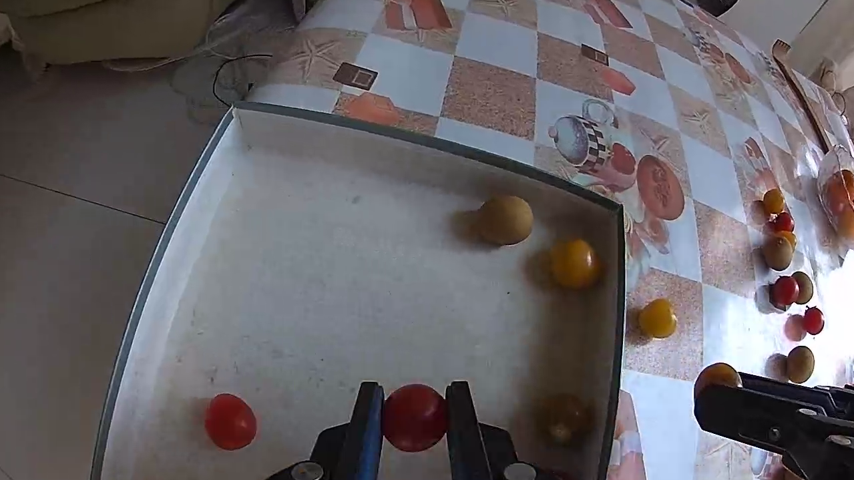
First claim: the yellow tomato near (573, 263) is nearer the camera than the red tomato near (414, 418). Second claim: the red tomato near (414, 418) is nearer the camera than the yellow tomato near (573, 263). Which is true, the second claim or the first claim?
the second claim
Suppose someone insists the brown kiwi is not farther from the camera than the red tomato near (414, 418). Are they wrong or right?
wrong
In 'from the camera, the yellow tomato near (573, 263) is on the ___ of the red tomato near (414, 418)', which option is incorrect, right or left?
left
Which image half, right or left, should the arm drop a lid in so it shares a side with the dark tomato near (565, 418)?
right
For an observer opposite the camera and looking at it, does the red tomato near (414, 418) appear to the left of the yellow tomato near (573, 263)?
no
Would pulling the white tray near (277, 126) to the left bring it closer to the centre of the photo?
no
